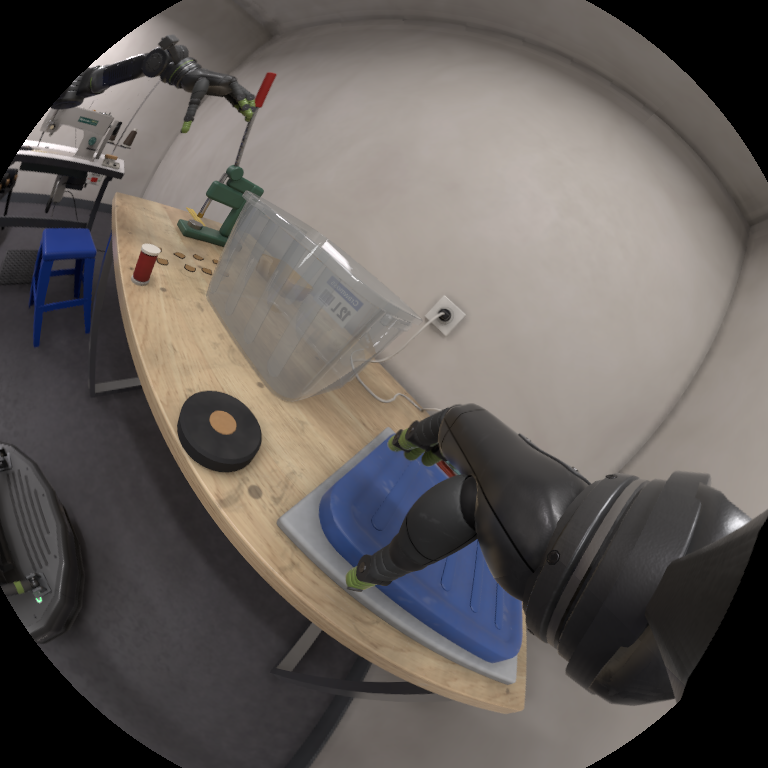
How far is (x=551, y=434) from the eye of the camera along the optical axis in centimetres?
63.7

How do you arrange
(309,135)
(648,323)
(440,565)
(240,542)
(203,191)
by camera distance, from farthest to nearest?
(203,191) → (309,135) → (648,323) → (440,565) → (240,542)

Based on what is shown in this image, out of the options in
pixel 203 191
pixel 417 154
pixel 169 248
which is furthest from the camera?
pixel 203 191

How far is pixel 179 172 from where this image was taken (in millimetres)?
1129

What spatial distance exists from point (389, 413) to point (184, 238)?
0.671 metres

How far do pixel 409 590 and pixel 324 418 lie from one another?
26.2 cm

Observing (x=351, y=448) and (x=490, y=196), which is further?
(x=490, y=196)

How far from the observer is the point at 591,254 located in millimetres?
522

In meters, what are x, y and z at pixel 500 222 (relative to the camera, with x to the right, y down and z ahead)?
(0.336, -0.466, 0.603)

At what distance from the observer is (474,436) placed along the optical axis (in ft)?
0.341

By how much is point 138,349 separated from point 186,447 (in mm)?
143

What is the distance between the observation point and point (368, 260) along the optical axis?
0.750 m

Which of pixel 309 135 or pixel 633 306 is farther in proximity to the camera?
pixel 309 135

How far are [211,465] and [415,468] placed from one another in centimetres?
27.8

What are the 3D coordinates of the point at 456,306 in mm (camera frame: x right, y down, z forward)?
(199, -213, 678)

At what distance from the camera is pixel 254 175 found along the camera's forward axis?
0.866m

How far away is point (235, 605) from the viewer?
1.843 feet

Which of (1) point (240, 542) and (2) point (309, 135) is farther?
(2) point (309, 135)

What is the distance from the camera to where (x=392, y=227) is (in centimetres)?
71.0

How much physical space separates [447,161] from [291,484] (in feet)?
3.123

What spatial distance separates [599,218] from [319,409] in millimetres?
932

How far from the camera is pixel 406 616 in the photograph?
0.595 feet

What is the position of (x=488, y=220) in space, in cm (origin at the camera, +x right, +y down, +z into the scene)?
(30.3, -47.4, 61.3)
